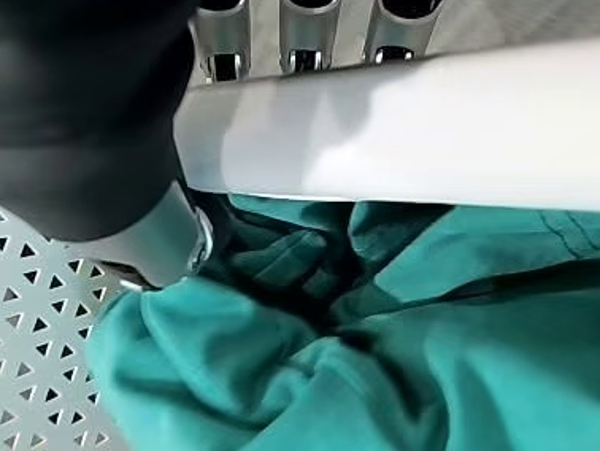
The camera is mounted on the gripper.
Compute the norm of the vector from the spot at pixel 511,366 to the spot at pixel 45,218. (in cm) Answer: 10.5 centimeters.
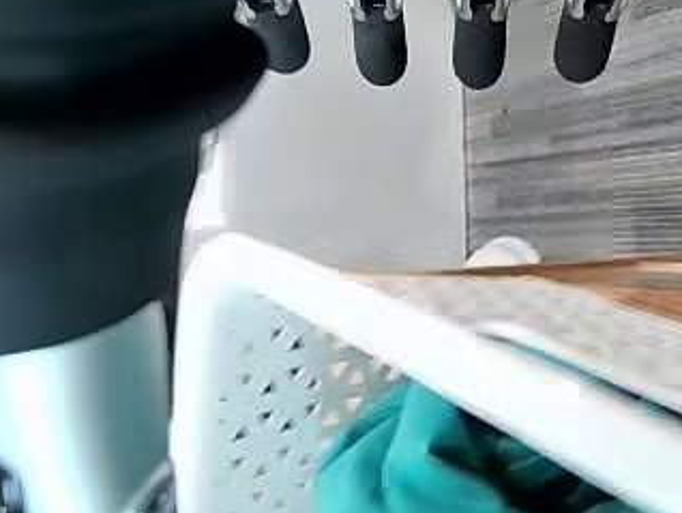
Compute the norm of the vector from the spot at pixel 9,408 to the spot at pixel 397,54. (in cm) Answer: 13.2 centimeters.
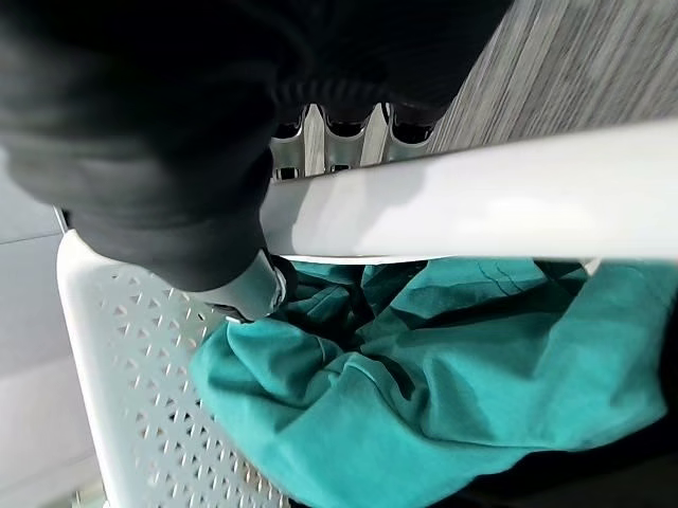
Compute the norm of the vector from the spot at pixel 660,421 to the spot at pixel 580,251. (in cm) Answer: 9.6 centimeters.
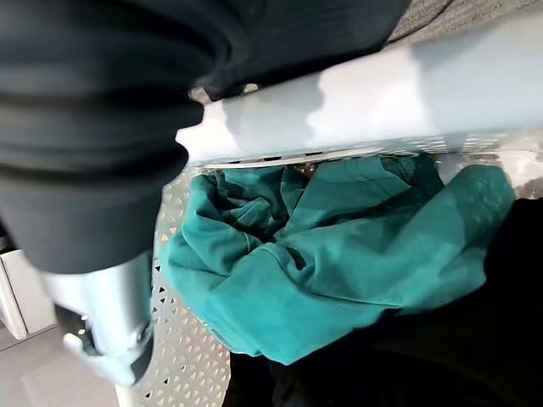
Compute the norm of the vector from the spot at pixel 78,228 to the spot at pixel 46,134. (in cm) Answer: 2.2 centimeters.
